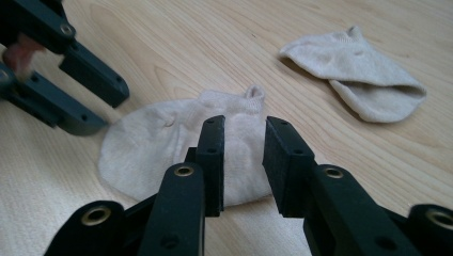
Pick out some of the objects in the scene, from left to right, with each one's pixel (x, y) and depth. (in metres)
light gray sock: [137, 150], 0.148 m
light gray sock: [377, 89], 0.190 m

